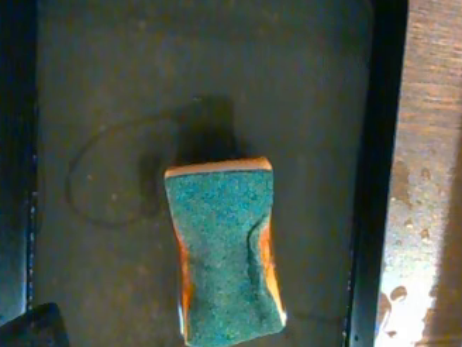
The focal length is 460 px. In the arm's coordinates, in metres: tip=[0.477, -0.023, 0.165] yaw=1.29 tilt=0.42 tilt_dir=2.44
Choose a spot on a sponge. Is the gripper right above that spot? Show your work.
Sponge: pixel (220, 191)
Going straight down, the gripper lands at: (244, 213)
Gap right in the picture: about -0.012 m
Gap up in the picture: about 0.011 m
Picture right, in the arm's axes = (cos(yaw), sin(yaw)) = (cos(1.29), sin(1.29)) = (0.277, 0.961)
Picture up, in the arm's axes = (-sin(yaw), cos(yaw)) = (-0.961, 0.277)
Move = gap right * picture right + gap up * picture up = -0.012 * (0.277, 0.961) + 0.011 * (-0.961, 0.277) = (-0.014, -0.008) m
Goal = tip + move = (0.477, -0.023) + (-0.014, -0.008) = (0.463, -0.031) m
Distance to move = sqrt((-0.014)^2 + (-0.008)^2) = 0.016 m
Lined up (within 0.02 m)? 0.016 < 0.02, so yes
